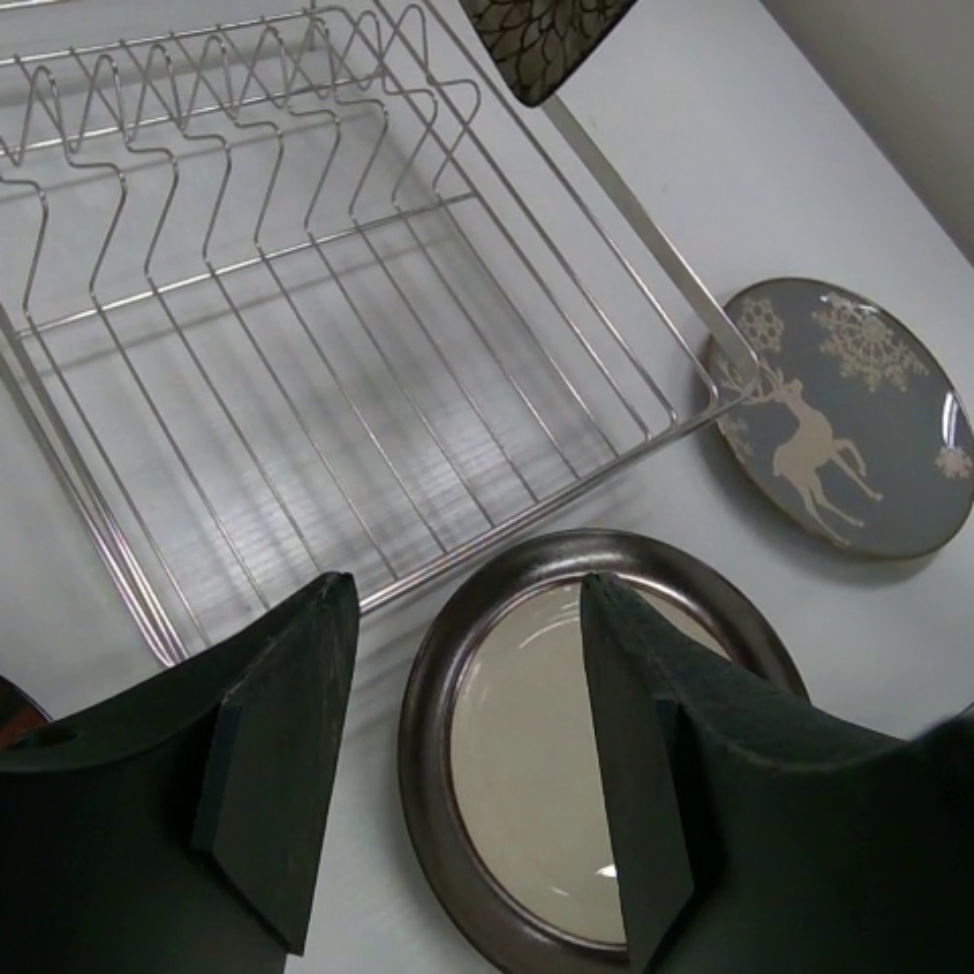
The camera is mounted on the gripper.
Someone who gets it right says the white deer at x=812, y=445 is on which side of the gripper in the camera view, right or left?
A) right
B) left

A) right

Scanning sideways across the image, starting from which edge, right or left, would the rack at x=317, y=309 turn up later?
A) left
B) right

B) right

